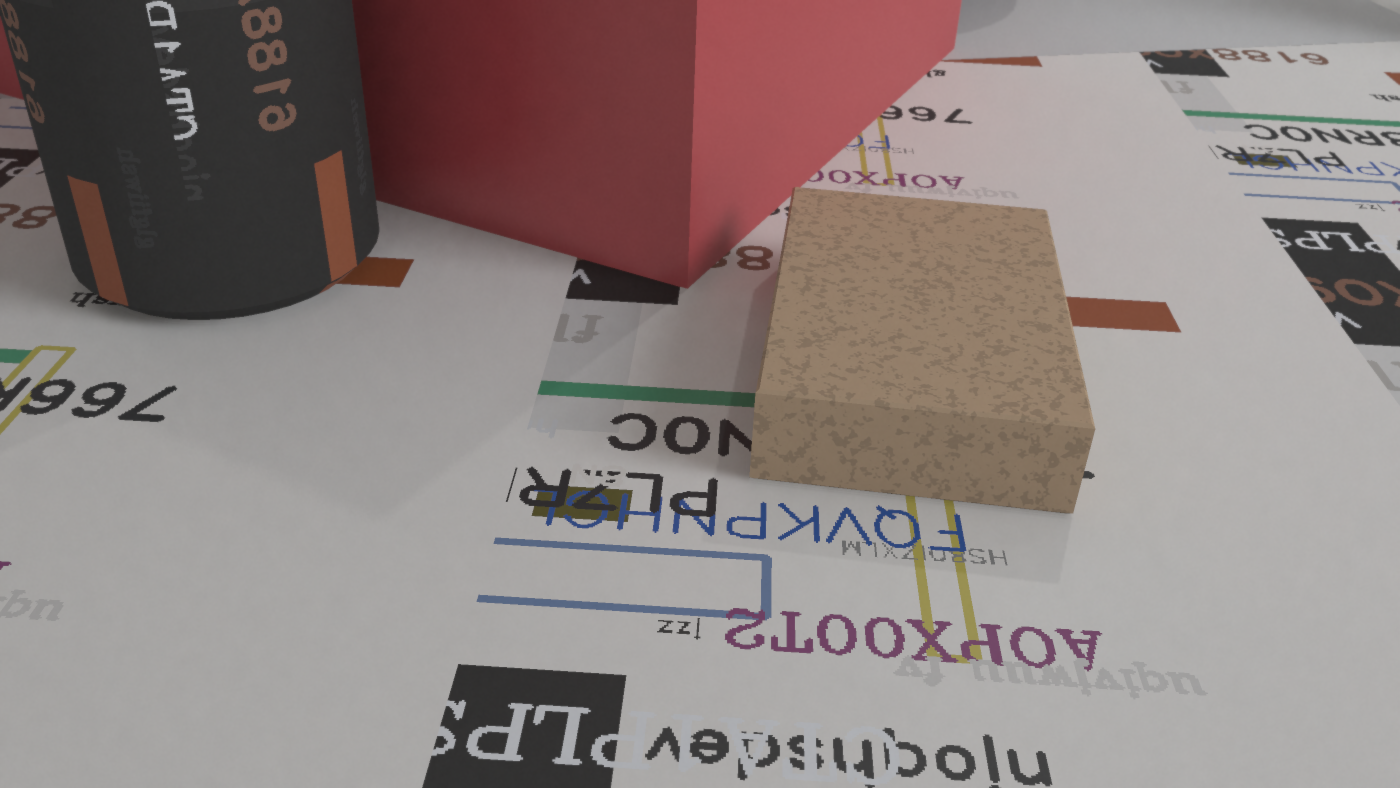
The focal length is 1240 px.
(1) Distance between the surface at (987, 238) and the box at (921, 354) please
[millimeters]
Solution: Roughly 68mm in a straight line.
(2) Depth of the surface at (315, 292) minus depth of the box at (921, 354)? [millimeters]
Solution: 59mm, approximately.
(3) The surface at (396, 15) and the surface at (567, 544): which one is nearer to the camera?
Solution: Pretty sure it's the surface at (567, 544).
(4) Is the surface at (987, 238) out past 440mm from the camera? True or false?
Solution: False
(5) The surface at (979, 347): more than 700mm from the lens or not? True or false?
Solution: False
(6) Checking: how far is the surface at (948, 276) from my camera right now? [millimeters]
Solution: It's 326mm away.
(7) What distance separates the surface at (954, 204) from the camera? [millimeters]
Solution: Looks like 363mm.
